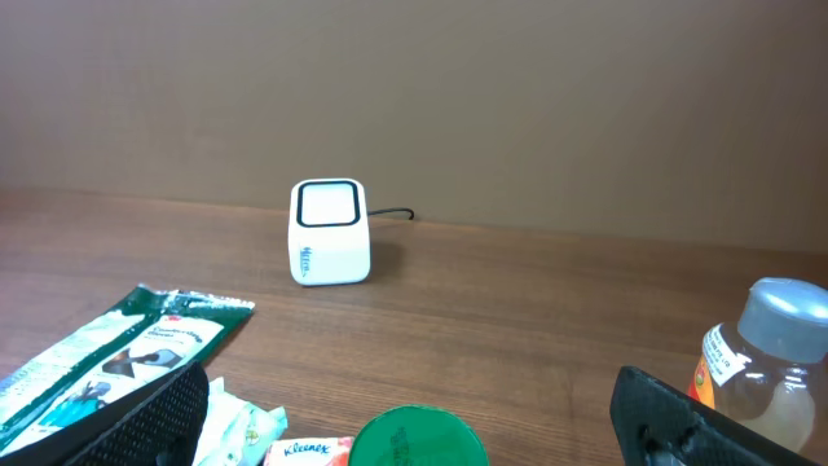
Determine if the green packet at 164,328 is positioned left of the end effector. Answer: yep
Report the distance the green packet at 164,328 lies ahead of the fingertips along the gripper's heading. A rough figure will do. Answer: 0.24 m
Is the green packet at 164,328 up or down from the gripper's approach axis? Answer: down
